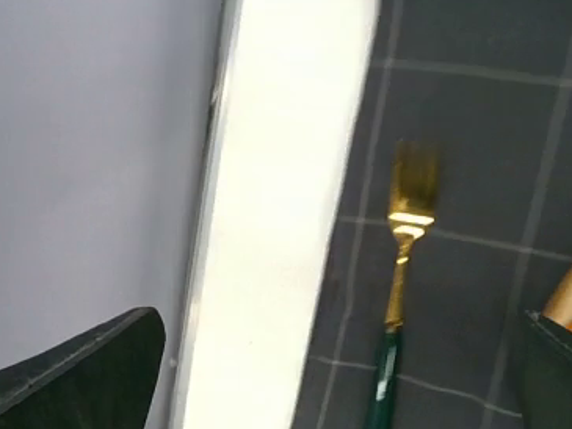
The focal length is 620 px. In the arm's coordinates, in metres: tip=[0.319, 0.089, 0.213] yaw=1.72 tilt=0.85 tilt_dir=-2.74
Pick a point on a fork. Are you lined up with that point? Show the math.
Fork: pixel (395, 318)
Going straight down, the gripper lands at: (450, 258)
Gap right in the picture: about -0.031 m
Gap up in the picture: about -0.036 m
Picture right, in the arm's axes = (cos(yaw), sin(yaw)) = (cos(1.72), sin(1.72)) = (-0.149, 0.989)
Picture up, in the arm's axes = (-sin(yaw), cos(yaw)) = (-0.989, -0.149)
Move = gap right * picture right + gap up * picture up = -0.031 * (-0.149, 0.989) + (-0.036) * (-0.989, -0.149) = (0.040, -0.025) m
New position = tip + move = (0.319, 0.089) + (0.040, -0.025) = (0.359, 0.064) m
Length of the move = sqrt(0.040^2 + (-0.025)^2) = 0.047 m
Lined up (within 0.02 m)? 0.047 >= 0.02, so no
